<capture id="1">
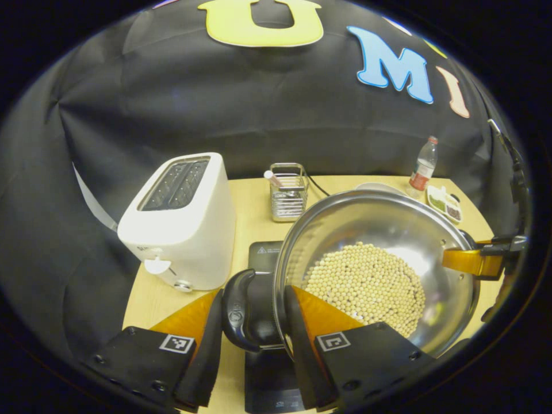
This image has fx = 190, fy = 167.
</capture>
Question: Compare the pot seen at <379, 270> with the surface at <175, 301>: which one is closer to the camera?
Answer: The pot seen at <379, 270>.

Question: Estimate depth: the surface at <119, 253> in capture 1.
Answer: 17.0 inches.

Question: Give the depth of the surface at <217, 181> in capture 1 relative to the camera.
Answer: 10.7 inches.

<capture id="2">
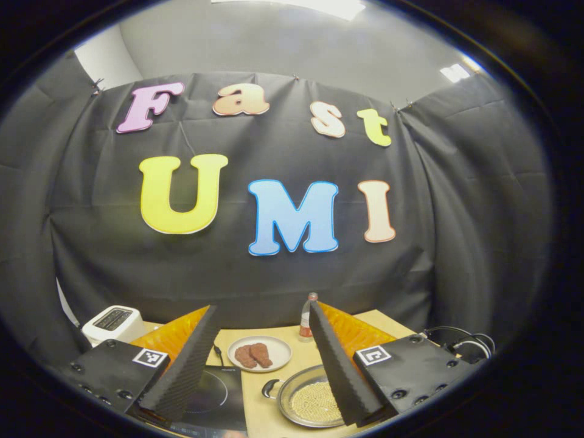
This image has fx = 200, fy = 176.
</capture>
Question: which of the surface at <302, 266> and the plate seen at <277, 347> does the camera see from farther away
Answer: The surface at <302, 266>.

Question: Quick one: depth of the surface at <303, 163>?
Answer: 31.1 inches.

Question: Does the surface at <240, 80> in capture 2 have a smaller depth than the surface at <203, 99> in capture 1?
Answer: No.

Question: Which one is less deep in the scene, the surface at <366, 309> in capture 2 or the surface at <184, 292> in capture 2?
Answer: The surface at <184, 292> in capture 2.

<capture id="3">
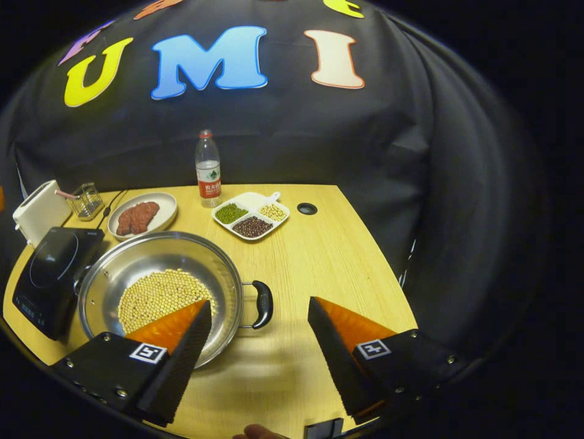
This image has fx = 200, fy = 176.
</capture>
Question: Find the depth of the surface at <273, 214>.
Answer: 17.4 inches.

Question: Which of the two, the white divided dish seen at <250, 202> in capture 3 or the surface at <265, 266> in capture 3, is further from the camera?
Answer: The white divided dish seen at <250, 202> in capture 3.

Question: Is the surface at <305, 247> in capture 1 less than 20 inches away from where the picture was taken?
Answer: Yes.

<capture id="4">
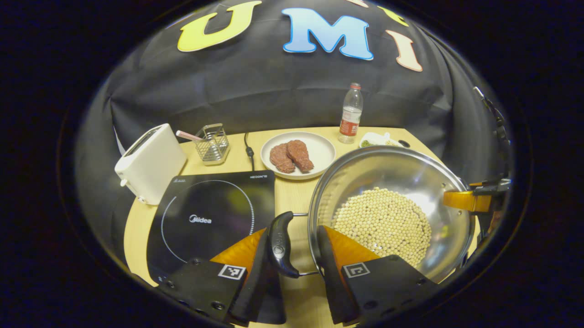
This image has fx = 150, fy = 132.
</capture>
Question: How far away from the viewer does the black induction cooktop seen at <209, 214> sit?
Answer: 9.0 inches.

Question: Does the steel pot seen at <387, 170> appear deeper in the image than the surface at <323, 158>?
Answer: No.

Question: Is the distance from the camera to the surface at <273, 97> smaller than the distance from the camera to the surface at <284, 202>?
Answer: No.

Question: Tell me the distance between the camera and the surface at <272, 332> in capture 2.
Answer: 25.9 inches.

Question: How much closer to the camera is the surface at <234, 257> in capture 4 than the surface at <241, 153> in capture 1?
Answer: 16.7 inches.

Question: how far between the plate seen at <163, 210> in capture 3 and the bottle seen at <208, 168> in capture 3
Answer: 6.9 inches.

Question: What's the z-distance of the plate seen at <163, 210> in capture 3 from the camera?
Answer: 16.5 inches.

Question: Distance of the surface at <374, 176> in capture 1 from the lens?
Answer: 23.1 inches.

